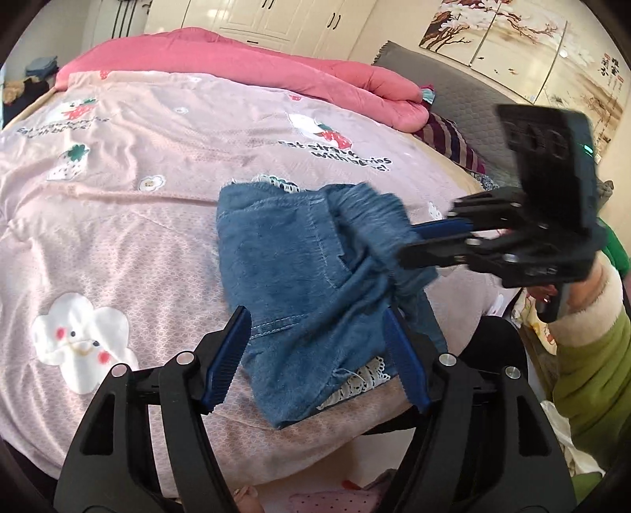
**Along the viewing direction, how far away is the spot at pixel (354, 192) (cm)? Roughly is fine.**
18 cm

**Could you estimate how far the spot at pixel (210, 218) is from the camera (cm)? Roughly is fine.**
22 cm

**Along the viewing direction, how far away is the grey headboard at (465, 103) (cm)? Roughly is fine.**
118 cm

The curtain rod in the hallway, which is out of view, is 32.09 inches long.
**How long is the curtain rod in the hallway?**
The curtain rod in the hallway is 32.09 inches long.

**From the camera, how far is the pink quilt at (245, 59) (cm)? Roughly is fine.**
54 cm

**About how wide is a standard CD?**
About 12 centimetres

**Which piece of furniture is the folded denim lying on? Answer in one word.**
Bed

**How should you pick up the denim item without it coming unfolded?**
Grip all the layers together and lift slowly.

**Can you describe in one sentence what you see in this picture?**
A folded piece of blue denim lies on a bed with a pink patterned cover, with black gripper jaws in the foreground and a person in a green sleeve holding another black gripper on the right.

